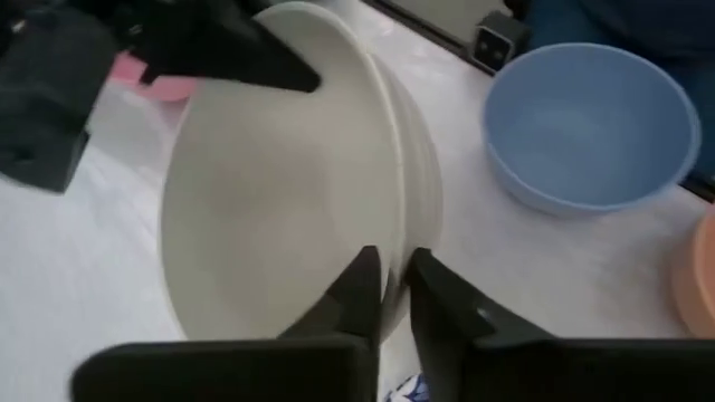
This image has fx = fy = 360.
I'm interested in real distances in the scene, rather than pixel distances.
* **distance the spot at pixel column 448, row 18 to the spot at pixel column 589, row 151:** 22.3 cm
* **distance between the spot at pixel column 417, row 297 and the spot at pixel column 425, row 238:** 2.4 cm
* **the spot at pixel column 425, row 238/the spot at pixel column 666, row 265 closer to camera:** the spot at pixel column 425, row 238
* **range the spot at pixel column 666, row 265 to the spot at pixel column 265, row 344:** 35.5 cm
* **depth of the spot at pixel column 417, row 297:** 9.2 cm
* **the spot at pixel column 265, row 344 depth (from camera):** 3.6 cm
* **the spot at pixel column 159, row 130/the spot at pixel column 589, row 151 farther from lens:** the spot at pixel column 159, row 130
